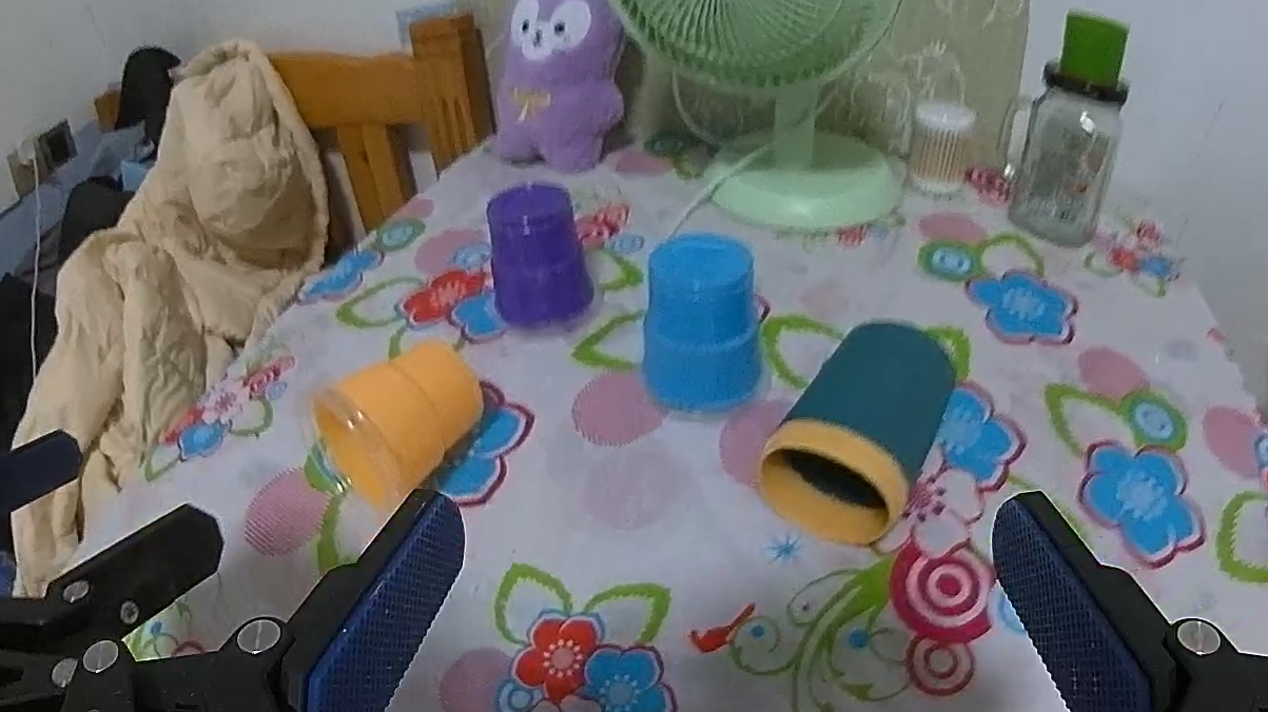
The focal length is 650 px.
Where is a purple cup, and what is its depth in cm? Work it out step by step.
Pixel: (538, 254)
Endpoints: (531, 184), (547, 329)
Size in the image = sqrt((547 - 531)**2 + (329 - 184)**2) = 146 px
Real size ~ 9.1 cm
Distance = focal length * real size / size in the image = 650 * 9.1 / 146 = 40.5 cm
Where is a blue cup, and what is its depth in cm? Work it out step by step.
Pixel: (701, 322)
Endpoints: (701, 233), (701, 414)
Size in the image = 414 - 233 = 181 px
Real size ~ 9.4 cm
Distance = focal length * real size / size in the image = 650 * 9.4 / 181 = 33.8 cm
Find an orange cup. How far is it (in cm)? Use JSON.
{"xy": [403, 420], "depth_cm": 26.8}
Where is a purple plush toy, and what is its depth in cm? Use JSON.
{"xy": [559, 67], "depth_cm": 54.8}
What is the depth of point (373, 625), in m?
0.073
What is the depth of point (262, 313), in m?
0.588
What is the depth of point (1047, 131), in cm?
45.8
